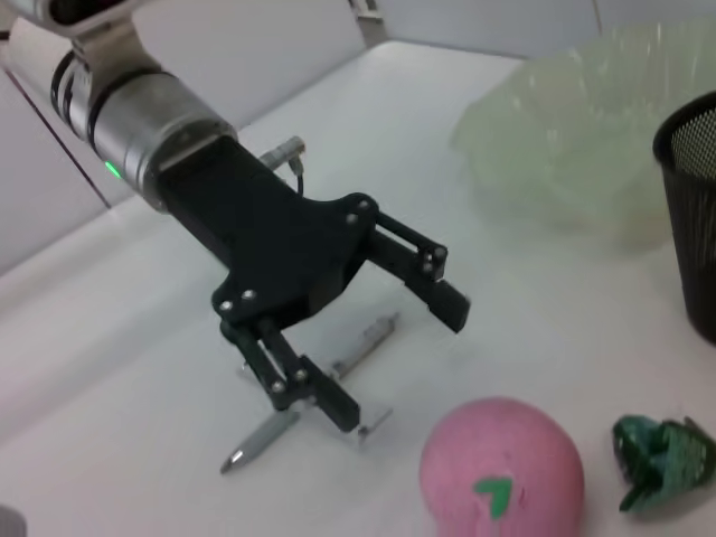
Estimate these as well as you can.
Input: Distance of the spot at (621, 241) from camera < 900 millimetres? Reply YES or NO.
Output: YES
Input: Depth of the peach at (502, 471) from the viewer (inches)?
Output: It's about 10.3 inches away.
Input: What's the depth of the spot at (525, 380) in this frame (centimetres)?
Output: 37.2 centimetres from the camera.
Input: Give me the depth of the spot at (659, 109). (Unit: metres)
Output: Looks like 0.512 metres.
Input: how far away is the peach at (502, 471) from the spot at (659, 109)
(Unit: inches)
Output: Just about 14.2 inches.
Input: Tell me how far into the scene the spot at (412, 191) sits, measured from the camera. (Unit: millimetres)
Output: Estimated at 584 millimetres.
